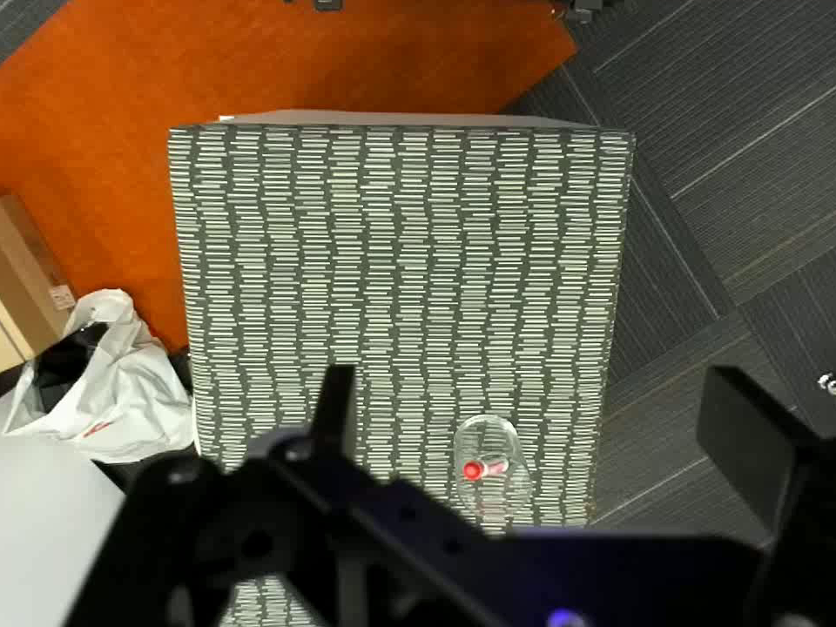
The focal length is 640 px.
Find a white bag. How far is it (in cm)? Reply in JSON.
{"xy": [120, 414], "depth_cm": 120.5}
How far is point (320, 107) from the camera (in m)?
1.186
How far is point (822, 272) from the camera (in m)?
1.279
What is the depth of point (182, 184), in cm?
65.8
